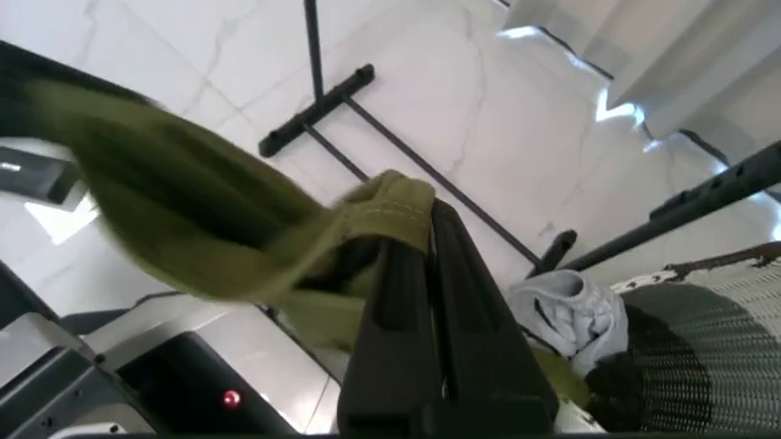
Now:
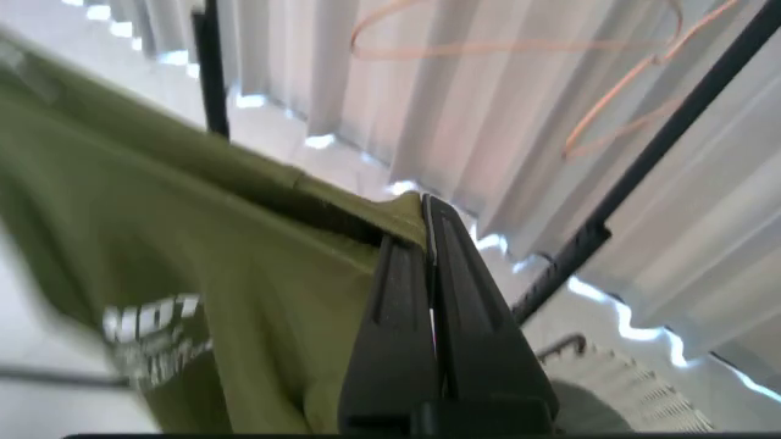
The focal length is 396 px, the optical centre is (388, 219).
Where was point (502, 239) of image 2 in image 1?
[638, 110]
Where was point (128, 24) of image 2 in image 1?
out of view
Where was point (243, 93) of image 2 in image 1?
out of view
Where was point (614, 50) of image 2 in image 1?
out of view
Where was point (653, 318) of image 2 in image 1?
out of view
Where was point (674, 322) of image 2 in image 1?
out of view
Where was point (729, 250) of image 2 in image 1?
out of view
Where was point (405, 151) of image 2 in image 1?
out of view
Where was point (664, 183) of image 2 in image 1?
out of view
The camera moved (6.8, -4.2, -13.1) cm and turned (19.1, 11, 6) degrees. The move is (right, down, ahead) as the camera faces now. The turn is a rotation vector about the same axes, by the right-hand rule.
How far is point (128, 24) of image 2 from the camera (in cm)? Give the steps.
Match in image 1: out of view, so can't triangulate
Depth by eye ≈ 187.0 cm
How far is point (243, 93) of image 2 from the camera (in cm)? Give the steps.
Match in image 1: out of view, so can't triangulate
Depth by eye ≈ 173.5 cm
